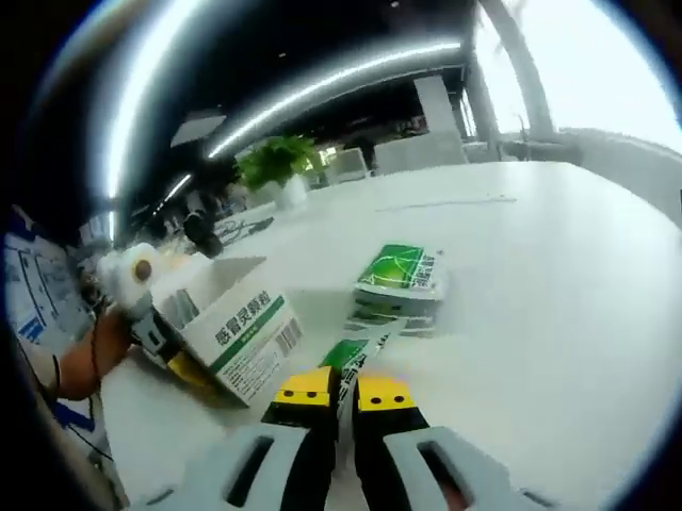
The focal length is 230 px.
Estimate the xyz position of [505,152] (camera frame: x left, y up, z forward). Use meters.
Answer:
(-1.555, 1.112, 1.706)

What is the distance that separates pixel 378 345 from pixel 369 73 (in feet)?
13.821

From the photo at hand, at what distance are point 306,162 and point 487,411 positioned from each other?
0.889m

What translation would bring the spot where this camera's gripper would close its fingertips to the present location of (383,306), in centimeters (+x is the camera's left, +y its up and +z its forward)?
(-1.1, 2.4, 3.1)

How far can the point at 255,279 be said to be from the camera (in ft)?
0.427

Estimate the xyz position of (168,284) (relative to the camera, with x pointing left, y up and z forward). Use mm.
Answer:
(158, -20, 146)

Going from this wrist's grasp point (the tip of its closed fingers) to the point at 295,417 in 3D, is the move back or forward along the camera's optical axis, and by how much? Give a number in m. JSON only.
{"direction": "back", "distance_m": 0.064}

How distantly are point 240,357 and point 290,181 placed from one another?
831 millimetres

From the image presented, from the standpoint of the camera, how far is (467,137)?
344.9 cm

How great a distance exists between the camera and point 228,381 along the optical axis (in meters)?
0.106

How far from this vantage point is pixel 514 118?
181.1 centimetres

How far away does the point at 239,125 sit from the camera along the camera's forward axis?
3213mm

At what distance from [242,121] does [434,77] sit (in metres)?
3.622

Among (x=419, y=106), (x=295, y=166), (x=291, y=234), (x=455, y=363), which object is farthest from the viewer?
(x=419, y=106)

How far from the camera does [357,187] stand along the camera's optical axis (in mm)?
844

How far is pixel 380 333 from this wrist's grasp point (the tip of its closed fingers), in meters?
0.029

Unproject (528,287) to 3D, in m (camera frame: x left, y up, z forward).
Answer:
(-0.146, -0.022, 0.146)

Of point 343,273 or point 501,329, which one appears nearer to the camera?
point 501,329

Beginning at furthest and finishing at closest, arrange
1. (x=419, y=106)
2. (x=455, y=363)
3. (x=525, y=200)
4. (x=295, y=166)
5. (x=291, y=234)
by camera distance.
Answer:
(x=419, y=106)
(x=295, y=166)
(x=291, y=234)
(x=525, y=200)
(x=455, y=363)

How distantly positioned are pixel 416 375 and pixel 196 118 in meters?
3.944

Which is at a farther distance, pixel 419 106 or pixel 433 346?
pixel 419 106

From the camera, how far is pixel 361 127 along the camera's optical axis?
12.596 ft

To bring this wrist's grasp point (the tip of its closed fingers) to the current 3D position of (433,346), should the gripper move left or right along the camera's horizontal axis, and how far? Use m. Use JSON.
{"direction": "right", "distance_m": 0.042}

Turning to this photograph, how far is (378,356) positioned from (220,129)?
4516 millimetres

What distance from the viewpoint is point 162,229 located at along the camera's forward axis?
3.844 m

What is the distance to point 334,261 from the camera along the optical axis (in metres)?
0.295
